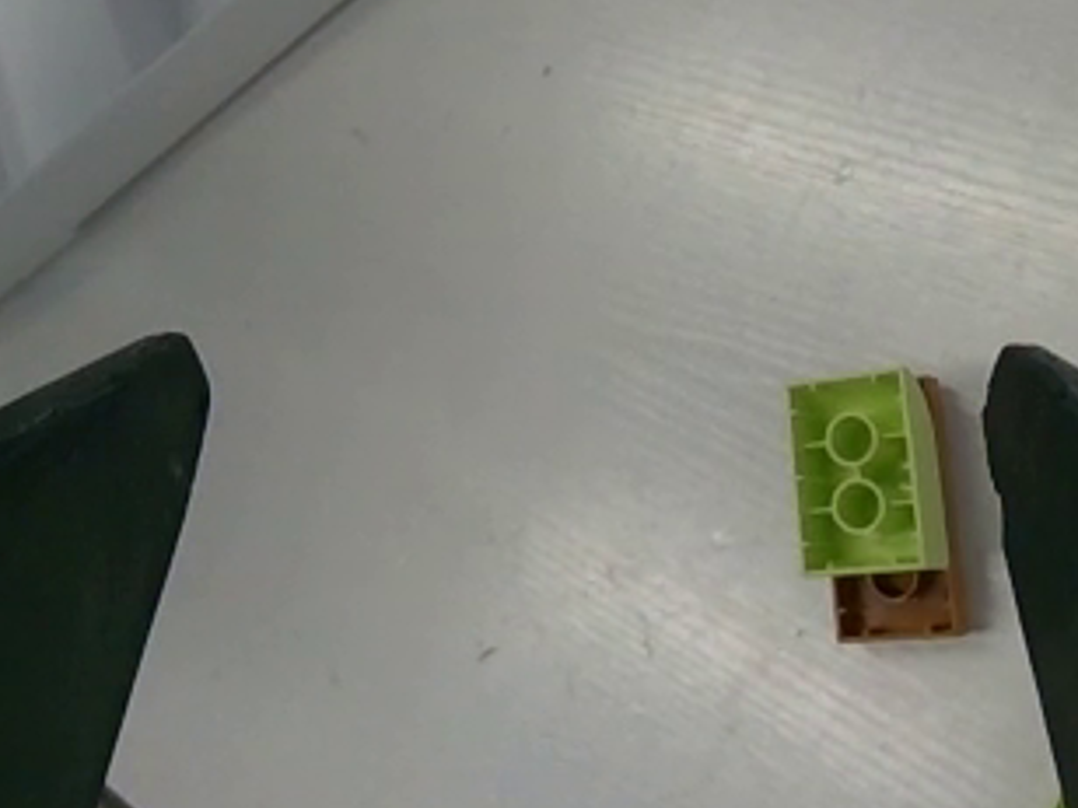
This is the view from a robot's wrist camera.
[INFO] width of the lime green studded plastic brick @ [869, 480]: 3.4cm
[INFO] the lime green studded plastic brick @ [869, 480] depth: 32.7cm
